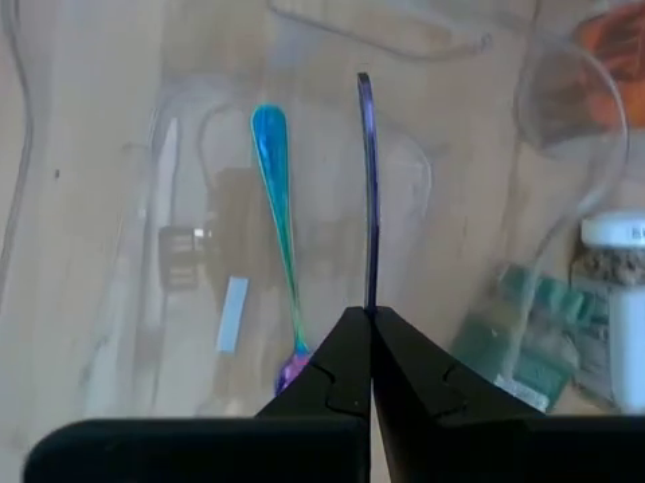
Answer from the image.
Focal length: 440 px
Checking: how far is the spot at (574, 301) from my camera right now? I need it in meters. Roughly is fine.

Looks like 0.20 m.

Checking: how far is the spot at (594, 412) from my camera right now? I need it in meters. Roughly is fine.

Looks like 0.26 m.

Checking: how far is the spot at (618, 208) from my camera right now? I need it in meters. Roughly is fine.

Looks like 0.25 m.

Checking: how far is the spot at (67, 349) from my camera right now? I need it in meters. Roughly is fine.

Looks like 0.20 m.

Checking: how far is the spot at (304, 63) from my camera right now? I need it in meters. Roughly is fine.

Looks like 0.21 m.

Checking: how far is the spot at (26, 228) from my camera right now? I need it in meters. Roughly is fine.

Looks like 0.20 m.

